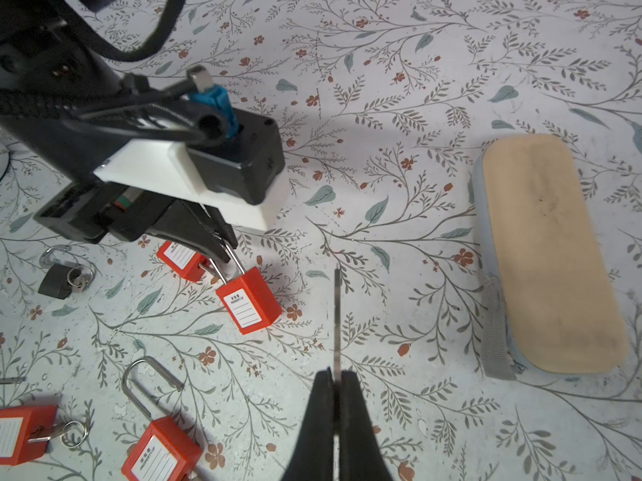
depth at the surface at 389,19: 34.8 centimetres
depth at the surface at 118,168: 13.9 centimetres
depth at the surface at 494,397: 20.4 centimetres
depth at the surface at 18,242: 35.3 centimetres
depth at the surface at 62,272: 31.1 centimetres
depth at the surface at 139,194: 15.5 centimetres
